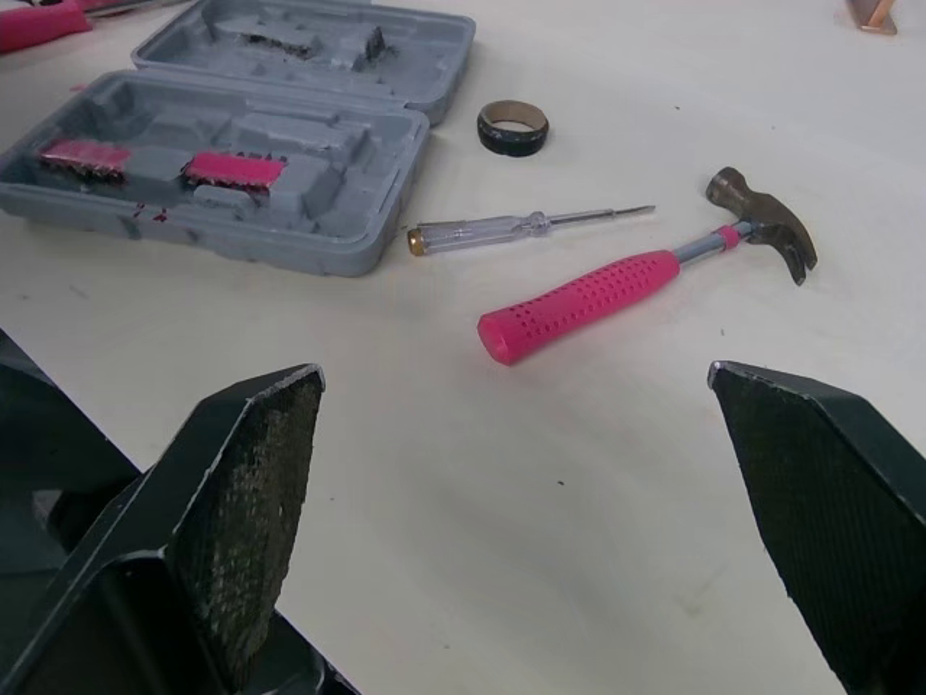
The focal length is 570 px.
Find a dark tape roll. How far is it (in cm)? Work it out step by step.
Pixel: (512, 144)
Endpoints: (478, 123), (547, 133)
Size in pixels = √((547 − 478)² + (133 − 123)²) = 70 px
True size ≈ 4.0 cm
Distance from the camera = focal length × true size ÷ size in pixels = 570 × 4.0 ÷ 70 = 32.6 cm
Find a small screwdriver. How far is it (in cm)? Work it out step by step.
Pixel: (431, 238)
Endpoints: (408, 241), (606, 209)
Size in pixels = √((606 − 408)² + (241 − 209)²) = 201 px
True size ≈ 10.3 cm
Distance from the camera = focal length × true size ÷ size in pixels = 570 × 10.3 ÷ 201 = 29.2 cm
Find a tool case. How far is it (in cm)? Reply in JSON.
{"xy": [262, 138], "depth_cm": 31.1}
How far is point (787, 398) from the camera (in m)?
0.08
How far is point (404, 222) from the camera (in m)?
0.28
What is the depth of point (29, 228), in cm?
26.6
